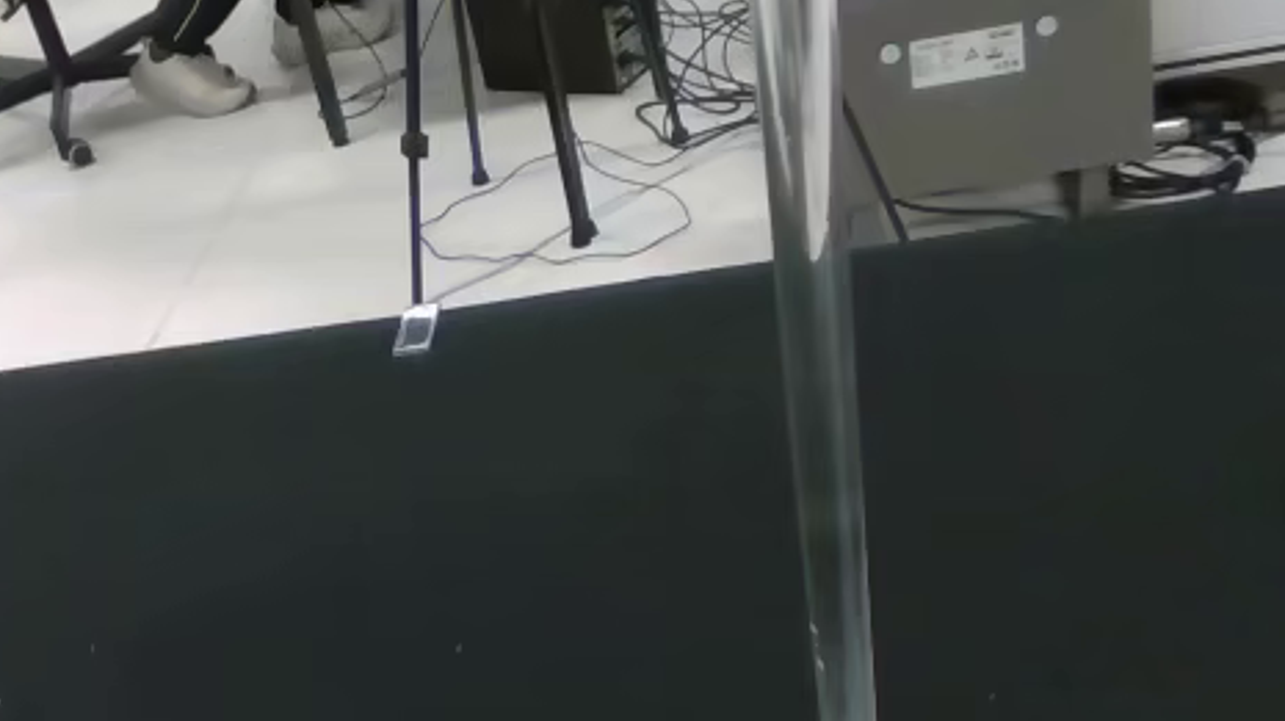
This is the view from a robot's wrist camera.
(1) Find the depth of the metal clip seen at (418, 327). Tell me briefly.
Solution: Approximately 822mm.
